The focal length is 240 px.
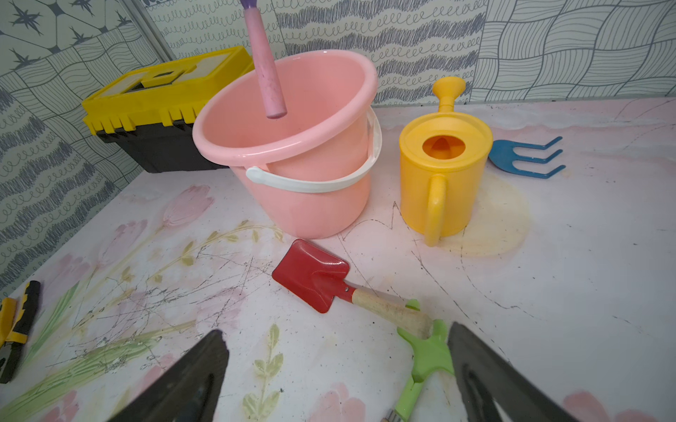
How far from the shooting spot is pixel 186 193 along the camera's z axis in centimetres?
51.4

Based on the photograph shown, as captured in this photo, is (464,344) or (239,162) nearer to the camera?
(464,344)

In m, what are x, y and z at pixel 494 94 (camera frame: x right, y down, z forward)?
(0.334, -0.218, 0.493)

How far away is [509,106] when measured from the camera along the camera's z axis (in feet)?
1.487

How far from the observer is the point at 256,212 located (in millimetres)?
429

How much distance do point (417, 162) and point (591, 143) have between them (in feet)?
1.075

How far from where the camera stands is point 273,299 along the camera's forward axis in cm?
31.8

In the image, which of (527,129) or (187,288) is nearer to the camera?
(187,288)

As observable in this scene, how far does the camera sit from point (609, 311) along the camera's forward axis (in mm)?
231

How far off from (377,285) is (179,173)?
53.4cm

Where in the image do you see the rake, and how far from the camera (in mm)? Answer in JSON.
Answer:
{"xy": [428, 351], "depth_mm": 240}

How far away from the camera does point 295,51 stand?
0.563 m

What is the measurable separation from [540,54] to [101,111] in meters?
0.829

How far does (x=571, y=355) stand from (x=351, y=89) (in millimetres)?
348

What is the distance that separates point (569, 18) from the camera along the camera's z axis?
0.382 metres

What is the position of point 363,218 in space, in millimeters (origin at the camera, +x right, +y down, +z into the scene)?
(45, 18, 368)

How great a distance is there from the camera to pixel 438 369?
230mm

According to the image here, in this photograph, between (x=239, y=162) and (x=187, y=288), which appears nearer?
(x=239, y=162)
